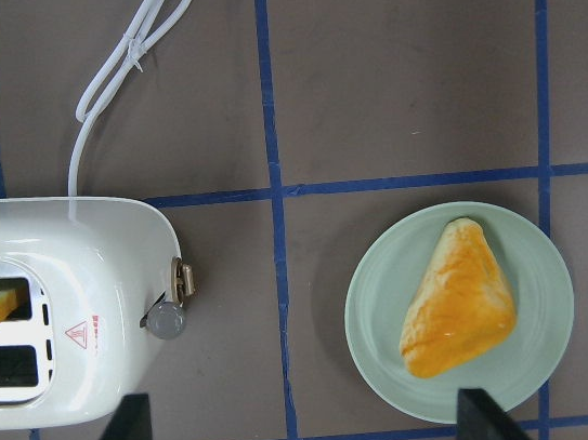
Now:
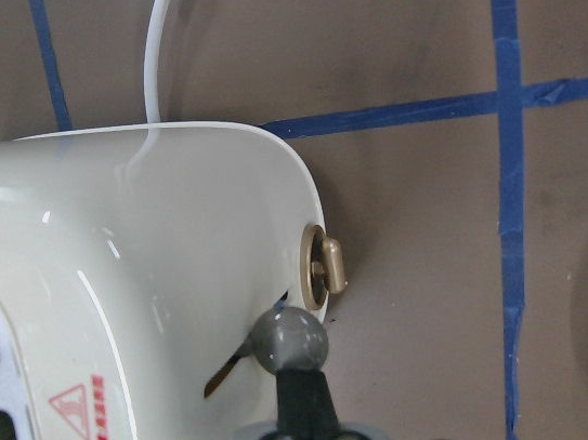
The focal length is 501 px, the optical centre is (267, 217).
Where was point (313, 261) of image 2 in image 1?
[177, 277]
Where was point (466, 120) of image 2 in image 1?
[256, 202]
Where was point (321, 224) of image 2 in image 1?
[180, 257]
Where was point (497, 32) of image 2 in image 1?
[269, 160]
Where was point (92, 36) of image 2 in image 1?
[30, 138]
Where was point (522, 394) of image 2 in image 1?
[290, 352]
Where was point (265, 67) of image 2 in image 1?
[147, 167]
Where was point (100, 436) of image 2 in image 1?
[93, 345]
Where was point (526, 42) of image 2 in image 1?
[283, 166]
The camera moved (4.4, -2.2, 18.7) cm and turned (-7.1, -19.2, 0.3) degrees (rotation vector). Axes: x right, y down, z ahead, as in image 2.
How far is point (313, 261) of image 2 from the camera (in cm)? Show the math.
In image 1: (177, 277)
Lens distortion: small
Without the rotation = (177, 277) rotated by (7.1, 19.2, -0.3) degrees = (347, 214)
Parallax in y = 214 − 261 = -47 px
Pixels from centre = 214 − 217 = -3 px
Depth = (focal length × move down − pixels from centre × move ahead) ÷ parallax = (501 × (-2.2) − (-3) × 18.7) ÷ (-47) = (-1102.2 − (-56.1)) ÷ (-47) = -1046.1 ÷ (-47) = 22.3 cm
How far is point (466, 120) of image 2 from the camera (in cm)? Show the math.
In image 1: (256, 202)
Lens distortion: small
Without the rotation = (256, 202) rotated by (7.1, 19.2, -0.3) degrees = (430, 136)
Parallax in x = 430 − 466 = -36 px
Pixels from centre = 430 − 267 = 163 px
Depth = (focal length × move right − pixels from centre × move ahead) ÷ parallax = (501 × 4.4 − 163 × 18.7) ÷ (-36) = (2204.4 − 3048.1) ÷ (-36) = -843.7 ÷ (-36) = 23.4 cm
